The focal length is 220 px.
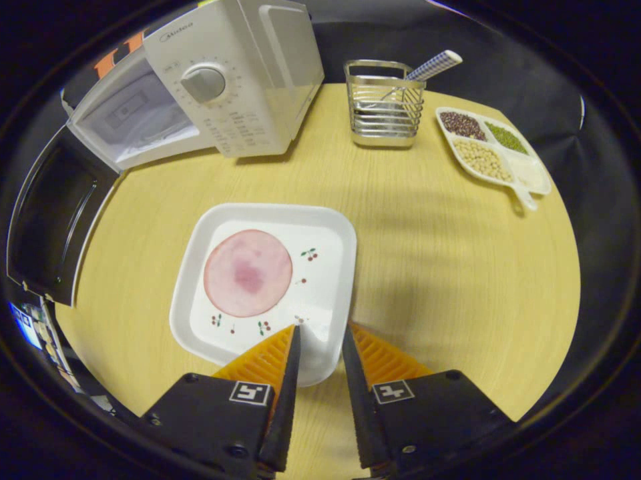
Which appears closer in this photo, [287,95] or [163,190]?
[287,95]

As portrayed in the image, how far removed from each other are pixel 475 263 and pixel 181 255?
295 mm

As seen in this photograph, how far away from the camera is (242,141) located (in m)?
0.193

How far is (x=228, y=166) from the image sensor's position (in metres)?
0.240

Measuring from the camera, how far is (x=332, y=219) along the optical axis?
6.94 inches

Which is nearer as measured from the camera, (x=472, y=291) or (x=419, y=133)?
(x=472, y=291)

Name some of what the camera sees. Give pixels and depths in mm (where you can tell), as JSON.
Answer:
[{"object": "round pink slice", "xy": [248, 272], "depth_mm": 174}, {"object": "white square plate", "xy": [324, 234], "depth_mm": 182}, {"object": "metal rack", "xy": [384, 104]}]

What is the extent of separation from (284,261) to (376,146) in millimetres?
179

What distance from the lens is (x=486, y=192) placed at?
0.178 meters

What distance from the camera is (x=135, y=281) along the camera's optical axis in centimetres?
19.2

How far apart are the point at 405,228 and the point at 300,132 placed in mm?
191

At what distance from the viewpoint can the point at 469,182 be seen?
0.186m

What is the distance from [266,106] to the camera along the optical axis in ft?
0.488

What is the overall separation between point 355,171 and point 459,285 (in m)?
0.159

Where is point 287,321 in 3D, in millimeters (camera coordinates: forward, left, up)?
(155, 26, -72)

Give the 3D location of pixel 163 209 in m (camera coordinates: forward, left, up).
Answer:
(0.230, 0.212, 0.050)

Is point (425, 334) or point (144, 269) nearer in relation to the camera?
point (425, 334)

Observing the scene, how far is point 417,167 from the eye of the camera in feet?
0.659
